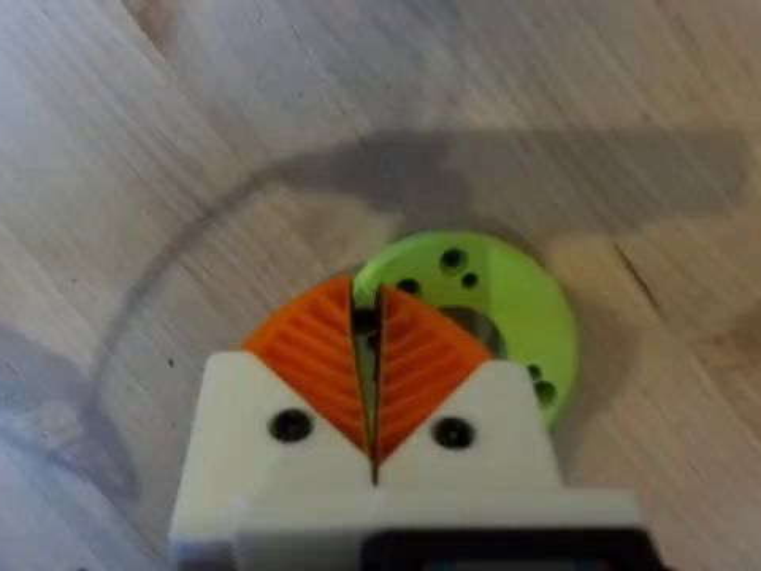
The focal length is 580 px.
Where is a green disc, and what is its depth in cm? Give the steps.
Position in the image: (522, 318)
Endpoints: (387, 247), (577, 362)
Size in pixels = √((577 − 387)² + (362 − 247)²) = 222 px
True size ≈ 8.2 cm
Distance from the camera = focal length × true size ÷ size in pixels = 580 × 8.2 ÷ 222 = 21.4 cm
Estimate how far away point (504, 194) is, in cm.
21.4
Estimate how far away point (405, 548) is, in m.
0.101
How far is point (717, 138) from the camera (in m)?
0.207
